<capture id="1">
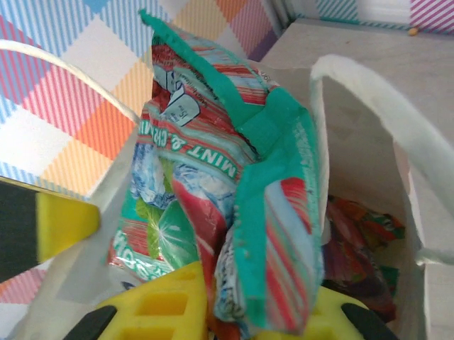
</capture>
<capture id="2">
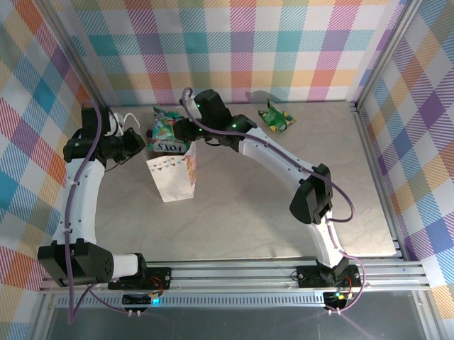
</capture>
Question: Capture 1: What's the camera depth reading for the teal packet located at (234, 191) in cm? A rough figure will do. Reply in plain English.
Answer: The estimated depth of the teal packet located at (234, 191) from the camera is 8 centimetres.

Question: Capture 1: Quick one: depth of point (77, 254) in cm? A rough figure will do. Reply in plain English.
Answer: From the look of it, point (77, 254) is 16 centimetres from the camera.

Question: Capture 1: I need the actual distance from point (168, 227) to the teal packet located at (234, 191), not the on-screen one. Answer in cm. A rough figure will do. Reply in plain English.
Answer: Point (168, 227) and the teal packet located at (234, 191) sit about 3 centimetres from each other.

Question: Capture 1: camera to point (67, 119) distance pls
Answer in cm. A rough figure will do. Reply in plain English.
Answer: Relative to the camera, point (67, 119) sits at a depth of 45 centimetres.

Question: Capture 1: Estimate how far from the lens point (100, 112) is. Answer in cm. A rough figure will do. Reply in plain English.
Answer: The range from the camera to point (100, 112) is 48 centimetres.

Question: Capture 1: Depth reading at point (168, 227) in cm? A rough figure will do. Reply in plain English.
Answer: Point (168, 227) is at a depth of 9 centimetres.

